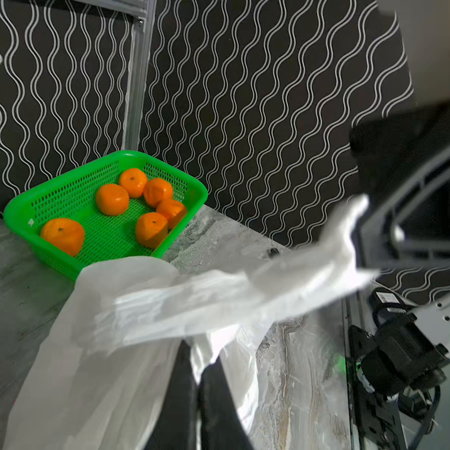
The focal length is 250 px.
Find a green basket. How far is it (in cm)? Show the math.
Position in the image: (63, 197)
Opposite edges: (32, 249), (196, 179)
Size in pixels = √((196 - 32)² + (249 - 179)²) = 178 px
Physical size ≈ 38.8 cm
Depth = focal length × physical size / size in pixels = 250 × 38.8 / 178 = 54.5 cm
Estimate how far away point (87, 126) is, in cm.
66.7
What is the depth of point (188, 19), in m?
0.632
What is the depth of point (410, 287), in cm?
67.8
